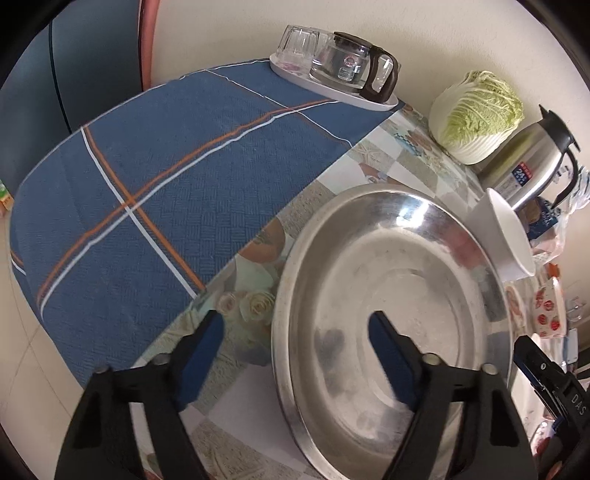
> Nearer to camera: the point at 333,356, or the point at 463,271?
The point at 333,356
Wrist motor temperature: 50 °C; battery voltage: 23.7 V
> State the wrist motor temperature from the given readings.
The wrist motor temperature is 50 °C.
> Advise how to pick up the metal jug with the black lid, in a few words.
Grasp its black handle, keeping it upright.
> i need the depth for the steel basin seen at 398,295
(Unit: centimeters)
15.9 centimeters
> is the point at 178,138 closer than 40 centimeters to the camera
Yes
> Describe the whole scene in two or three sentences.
A table covered with a patterned cloth and a blue cloth with orange and white stripes holds a large, empty metal basin. Along the wall are a tray with glassware, a napa cabbage, a metal jug with a black handle and a white bowl. Black robot gripper parts show at the bottom and right of the view.
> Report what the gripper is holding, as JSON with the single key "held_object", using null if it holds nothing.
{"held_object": null}
